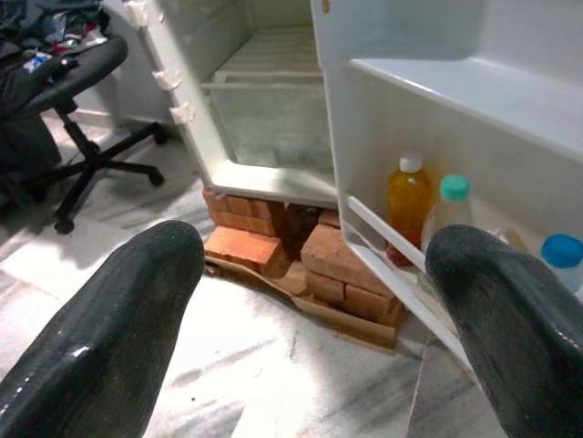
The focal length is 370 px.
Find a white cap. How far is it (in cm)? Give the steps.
Position in the image: (412, 159)
Endpoints: (400, 161), (423, 161)
Size in pixels = 423 − 400 = 23 px
True size ≈ 2.8 cm
Distance from the camera = focal length × true size / size in pixels = 370 × 2.8 / 23 = 45.0 cm
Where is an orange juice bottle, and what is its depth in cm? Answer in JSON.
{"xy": [410, 186], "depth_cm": 49.8}
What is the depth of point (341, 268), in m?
0.779
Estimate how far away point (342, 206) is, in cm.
60.2
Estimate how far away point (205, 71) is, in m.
0.837
